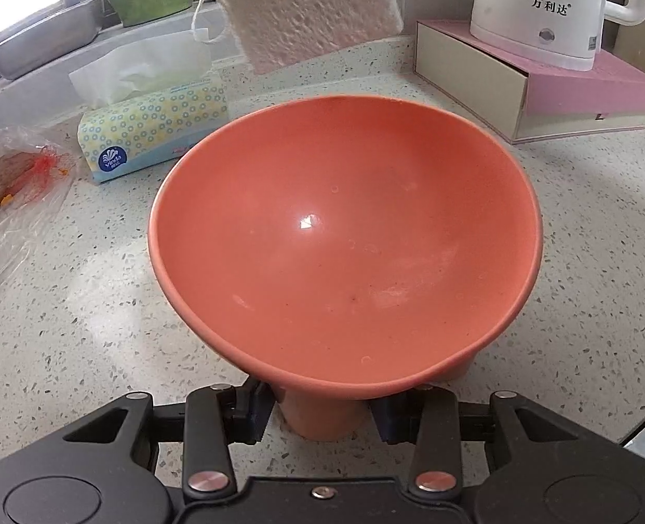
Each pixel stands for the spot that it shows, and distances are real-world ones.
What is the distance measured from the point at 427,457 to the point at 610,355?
6.86 inches

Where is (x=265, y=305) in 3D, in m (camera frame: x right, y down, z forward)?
(-0.021, 0.016, 0.143)

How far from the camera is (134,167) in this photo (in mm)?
301

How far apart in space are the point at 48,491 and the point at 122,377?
14.5cm

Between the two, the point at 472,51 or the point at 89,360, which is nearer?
the point at 89,360

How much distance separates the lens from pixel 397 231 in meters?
0.17

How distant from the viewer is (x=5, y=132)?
0.27 metres

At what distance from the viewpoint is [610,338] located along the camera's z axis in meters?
0.17

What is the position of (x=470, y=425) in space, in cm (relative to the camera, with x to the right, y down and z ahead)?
(3.8, 4.2, 8.8)

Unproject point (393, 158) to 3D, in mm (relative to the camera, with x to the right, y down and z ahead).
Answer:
(33, -48, 174)

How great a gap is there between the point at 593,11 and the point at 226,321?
16.16 inches

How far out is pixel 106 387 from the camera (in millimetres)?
174

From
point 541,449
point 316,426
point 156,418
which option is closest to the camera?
point 541,449

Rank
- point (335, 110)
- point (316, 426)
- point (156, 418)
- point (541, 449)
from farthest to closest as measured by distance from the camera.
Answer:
point (335, 110) > point (316, 426) > point (156, 418) > point (541, 449)

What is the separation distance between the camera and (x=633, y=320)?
0.18 metres

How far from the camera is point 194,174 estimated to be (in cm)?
14.1

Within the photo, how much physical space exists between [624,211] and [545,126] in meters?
0.11

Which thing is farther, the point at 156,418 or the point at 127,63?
the point at 127,63

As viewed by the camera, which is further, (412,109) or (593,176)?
(593,176)

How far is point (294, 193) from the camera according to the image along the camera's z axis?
173 mm

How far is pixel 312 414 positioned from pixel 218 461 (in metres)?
0.08

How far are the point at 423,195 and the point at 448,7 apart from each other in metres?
0.37

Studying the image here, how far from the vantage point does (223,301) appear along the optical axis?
12.8 centimetres
